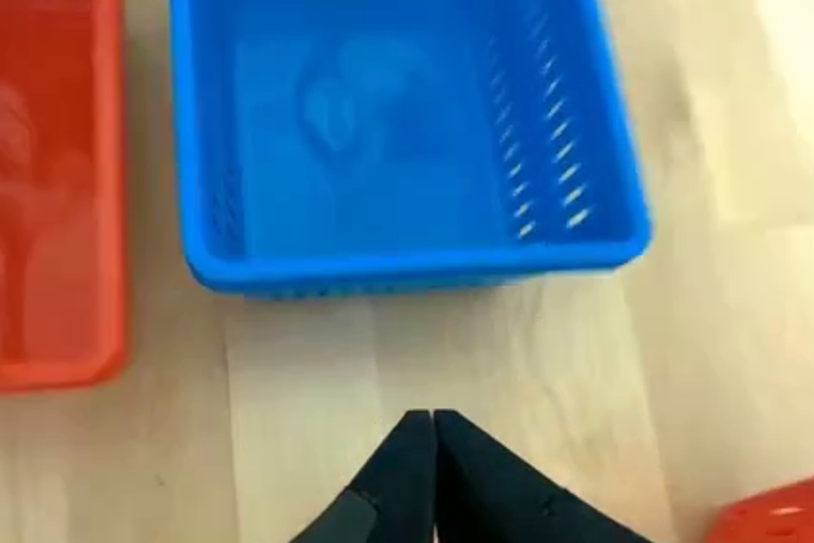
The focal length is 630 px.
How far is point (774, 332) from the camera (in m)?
0.227
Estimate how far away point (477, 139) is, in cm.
22.1
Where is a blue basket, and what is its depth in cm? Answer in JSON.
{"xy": [407, 154], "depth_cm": 21.5}
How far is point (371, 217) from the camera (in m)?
0.206
